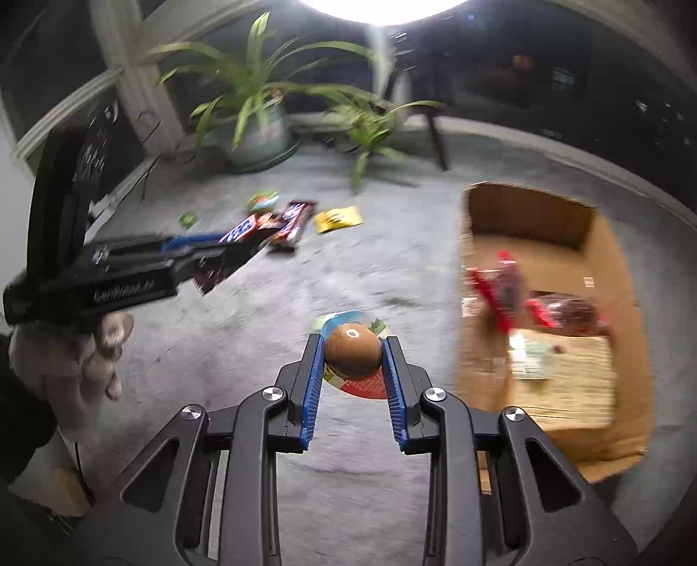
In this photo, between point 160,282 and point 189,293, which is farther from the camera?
point 189,293

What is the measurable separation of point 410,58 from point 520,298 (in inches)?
12.06

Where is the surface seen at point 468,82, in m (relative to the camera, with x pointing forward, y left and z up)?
(0.358, -0.215, 0.349)

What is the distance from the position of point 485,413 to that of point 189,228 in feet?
1.443

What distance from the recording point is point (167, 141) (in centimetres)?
62.8

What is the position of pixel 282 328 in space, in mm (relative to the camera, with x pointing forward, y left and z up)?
(244, 63, -50)

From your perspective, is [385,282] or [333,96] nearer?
[385,282]

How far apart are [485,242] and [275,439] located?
0.884ft

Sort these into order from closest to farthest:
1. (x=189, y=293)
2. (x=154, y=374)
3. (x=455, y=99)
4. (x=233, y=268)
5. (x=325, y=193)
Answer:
(x=233, y=268)
(x=154, y=374)
(x=189, y=293)
(x=325, y=193)
(x=455, y=99)

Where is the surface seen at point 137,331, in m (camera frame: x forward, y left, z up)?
(0.266, 0.278, -0.074)

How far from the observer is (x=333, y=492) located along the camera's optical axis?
151 mm

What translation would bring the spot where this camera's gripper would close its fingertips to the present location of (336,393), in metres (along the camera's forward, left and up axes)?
(0.071, 0.011, -0.058)

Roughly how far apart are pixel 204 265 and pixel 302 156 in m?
0.355

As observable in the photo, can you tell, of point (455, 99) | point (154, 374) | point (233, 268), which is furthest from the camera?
point (455, 99)

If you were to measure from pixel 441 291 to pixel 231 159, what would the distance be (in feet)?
1.387

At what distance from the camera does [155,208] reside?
449 millimetres

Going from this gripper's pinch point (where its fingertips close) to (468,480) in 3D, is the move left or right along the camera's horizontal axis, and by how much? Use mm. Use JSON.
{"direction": "right", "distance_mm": 25}

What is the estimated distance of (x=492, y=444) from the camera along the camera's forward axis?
61 millimetres

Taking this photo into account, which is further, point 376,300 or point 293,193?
point 293,193

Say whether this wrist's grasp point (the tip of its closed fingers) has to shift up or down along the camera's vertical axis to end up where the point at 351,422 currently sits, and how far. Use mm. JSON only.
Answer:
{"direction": "down", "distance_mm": 76}

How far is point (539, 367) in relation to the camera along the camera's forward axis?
0.146 meters

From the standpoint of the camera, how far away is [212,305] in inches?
10.71

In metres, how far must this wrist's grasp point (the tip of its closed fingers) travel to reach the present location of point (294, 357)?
0.113

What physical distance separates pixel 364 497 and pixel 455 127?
55.4 cm

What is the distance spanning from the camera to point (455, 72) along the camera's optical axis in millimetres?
352

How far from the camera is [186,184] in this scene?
0.476 metres

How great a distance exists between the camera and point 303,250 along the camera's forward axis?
298 millimetres
